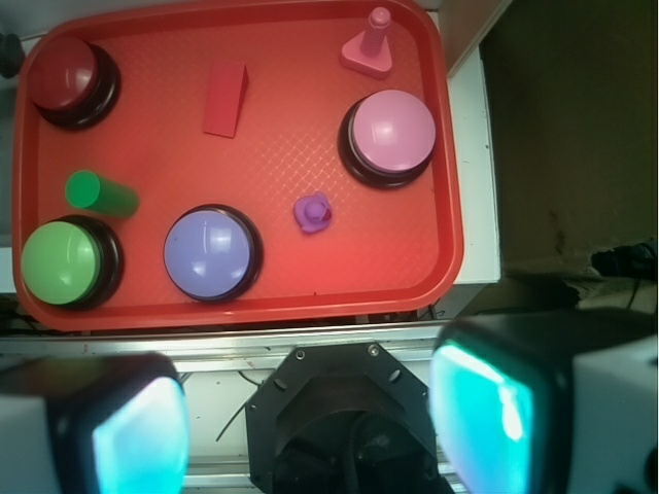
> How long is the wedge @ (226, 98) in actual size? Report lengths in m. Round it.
0.07 m
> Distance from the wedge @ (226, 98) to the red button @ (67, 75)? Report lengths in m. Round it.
0.14 m
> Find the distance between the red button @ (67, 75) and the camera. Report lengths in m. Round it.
0.28 m
